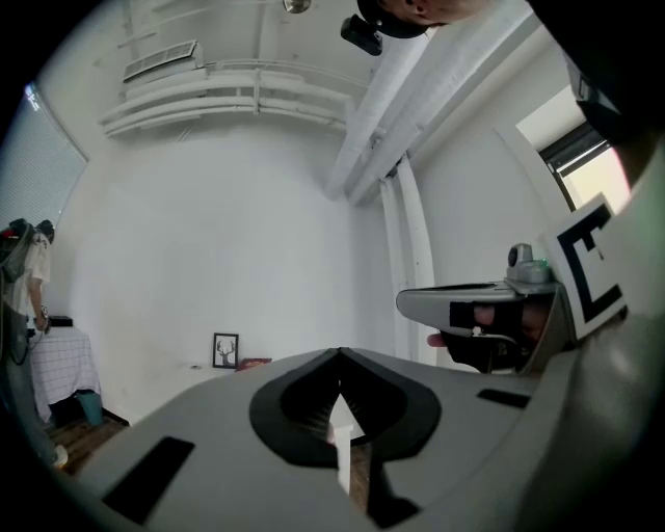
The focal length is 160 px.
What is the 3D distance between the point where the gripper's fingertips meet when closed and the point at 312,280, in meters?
0.932

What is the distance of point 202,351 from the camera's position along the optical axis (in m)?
0.705

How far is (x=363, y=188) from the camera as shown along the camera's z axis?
1089 millimetres

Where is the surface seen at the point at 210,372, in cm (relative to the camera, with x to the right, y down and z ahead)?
(-66.2, 55.4, 60.6)

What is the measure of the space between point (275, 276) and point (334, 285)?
1.283 ft

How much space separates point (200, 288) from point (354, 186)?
132.2 centimetres

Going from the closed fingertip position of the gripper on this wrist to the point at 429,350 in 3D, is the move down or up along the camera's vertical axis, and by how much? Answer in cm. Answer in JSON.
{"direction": "down", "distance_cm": 33.1}

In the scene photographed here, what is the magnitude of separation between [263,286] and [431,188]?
4.219 feet

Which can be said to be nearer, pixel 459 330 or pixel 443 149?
pixel 459 330

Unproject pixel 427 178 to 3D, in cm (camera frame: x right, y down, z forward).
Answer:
(65.7, -64.2, 91.9)

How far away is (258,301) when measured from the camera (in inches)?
35.15

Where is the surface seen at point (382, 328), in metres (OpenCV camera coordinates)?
(0.362, 0.454, 1.104)

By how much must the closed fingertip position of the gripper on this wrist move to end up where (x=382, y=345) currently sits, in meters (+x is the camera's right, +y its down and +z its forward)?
(0.352, 0.523, 0.961)

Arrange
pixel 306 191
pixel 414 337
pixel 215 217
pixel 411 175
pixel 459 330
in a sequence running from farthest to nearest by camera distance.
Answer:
pixel 306 191 → pixel 215 217 → pixel 411 175 → pixel 414 337 → pixel 459 330

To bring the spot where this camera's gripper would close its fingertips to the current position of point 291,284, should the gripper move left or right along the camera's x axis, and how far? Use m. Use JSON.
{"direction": "left", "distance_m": 0.287}

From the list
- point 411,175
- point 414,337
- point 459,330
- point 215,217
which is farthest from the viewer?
point 215,217

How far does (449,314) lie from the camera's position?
0.093m

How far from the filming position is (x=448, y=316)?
3.69 inches

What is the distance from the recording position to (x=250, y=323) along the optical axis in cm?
84.8

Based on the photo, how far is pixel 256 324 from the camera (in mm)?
857

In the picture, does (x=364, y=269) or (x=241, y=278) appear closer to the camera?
(x=241, y=278)

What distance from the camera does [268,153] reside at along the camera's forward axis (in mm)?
1161

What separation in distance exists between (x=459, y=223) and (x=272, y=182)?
1.330 metres

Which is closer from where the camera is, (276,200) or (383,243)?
(276,200)

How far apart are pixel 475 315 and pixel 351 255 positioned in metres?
1.093

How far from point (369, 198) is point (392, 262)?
2.201 ft

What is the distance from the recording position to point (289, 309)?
940mm
